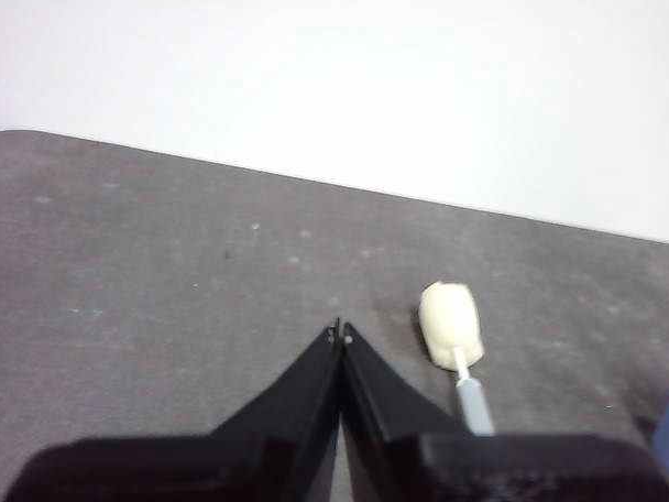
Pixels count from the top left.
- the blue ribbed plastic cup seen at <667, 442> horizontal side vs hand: right
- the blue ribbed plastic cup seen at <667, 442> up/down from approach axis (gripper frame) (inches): down 9.3
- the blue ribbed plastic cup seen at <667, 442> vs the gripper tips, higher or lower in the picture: lower
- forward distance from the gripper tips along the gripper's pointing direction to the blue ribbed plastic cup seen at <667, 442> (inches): 8.6
